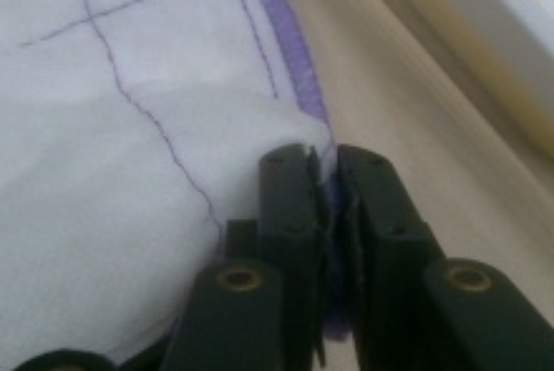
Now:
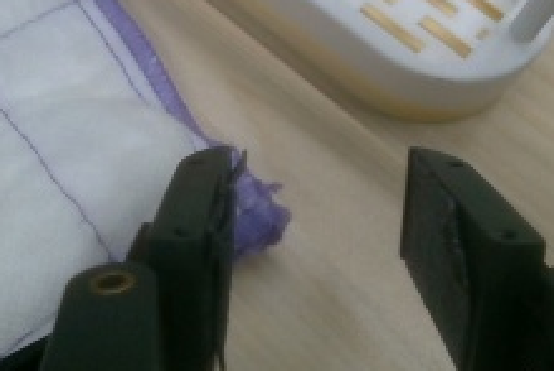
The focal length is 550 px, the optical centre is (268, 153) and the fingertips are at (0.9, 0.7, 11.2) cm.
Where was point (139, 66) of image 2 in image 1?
[290, 77]
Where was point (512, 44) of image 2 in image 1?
out of view
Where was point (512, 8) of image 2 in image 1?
out of view
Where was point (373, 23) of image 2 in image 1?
out of view
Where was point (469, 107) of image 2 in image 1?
out of view
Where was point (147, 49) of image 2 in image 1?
[303, 56]
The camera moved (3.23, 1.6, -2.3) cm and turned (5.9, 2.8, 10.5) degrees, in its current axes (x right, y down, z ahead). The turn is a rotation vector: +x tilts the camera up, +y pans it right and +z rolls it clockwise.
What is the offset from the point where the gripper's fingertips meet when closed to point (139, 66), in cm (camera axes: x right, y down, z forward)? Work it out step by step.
Match in image 1: (290, 77)
Lens distortion: small
With the camera's turn undone = (290, 77) rotated by (-5.9, -2.8, -10.5) degrees = (254, 134)
Shift in x = 254 - 139 = 115 px
Pixels from centre = 254 - 268 = -14 px
Depth = (focal length * move right - pixels from centre * move ahead) / shift = (550 * 3.23 - (-14) * (-2.3)) / 115 = (1776.5 - 32.2) / 115 = 1744.3 / 115 = 15.2 cm
Right of the camera = (x - centre x) * depth / focal length = (139 - 268) * 15.2 / 550 = -3.6 cm
Down from the camera = (y - centre y) * depth / focal length = (66 - 153) * 15.2 / 550 = -2.4 cm
From the fingertips = (right, down, depth) - fingertips = (-3.6, -2.4, 15.2) - (0.9, 0.7, 11.2) = (-4.5, -3.1, 4.0) cm
Is that point where the fingertips would close? no
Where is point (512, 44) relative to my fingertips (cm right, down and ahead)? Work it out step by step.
Match in image 1: out of view, so can't triangulate
Estimated depth ≈ 14.5 cm
Right of the camera = (x - centre x) * depth / focal length = (512 - 268) * 14.5 / 550 = 6.4 cm
Down from the camera = (y - centre y) * depth / focal length = (44 - 153) * 14.5 / 550 = -2.9 cm
From the fingertips = (right, down, depth) - fingertips = (6.4, -2.9, 14.5) - (0.9, 0.7, 11.2) = (5.5, -3.6, 3.3) cm
Is that point where the fingertips would close? no
